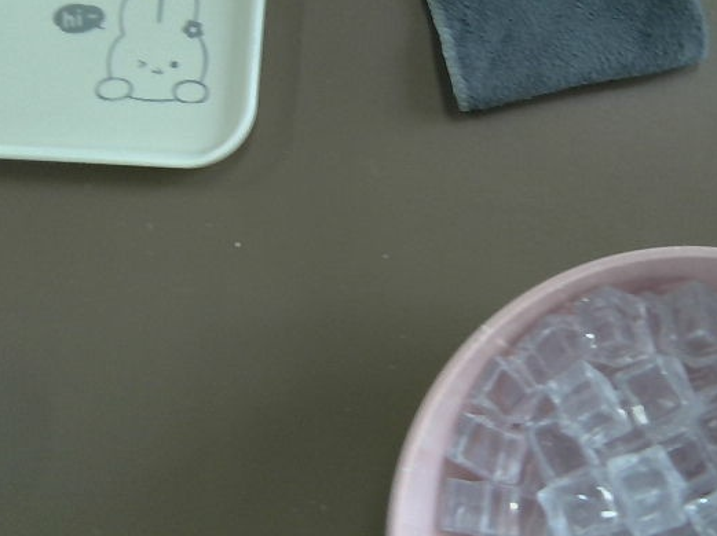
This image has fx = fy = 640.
Q1. is the ice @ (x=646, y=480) more than 6 cm across
Yes or no?
A1. No

Q2. Holding the camera still, in which sideways direction must the ice be moved to be centred in the image?
A2. left

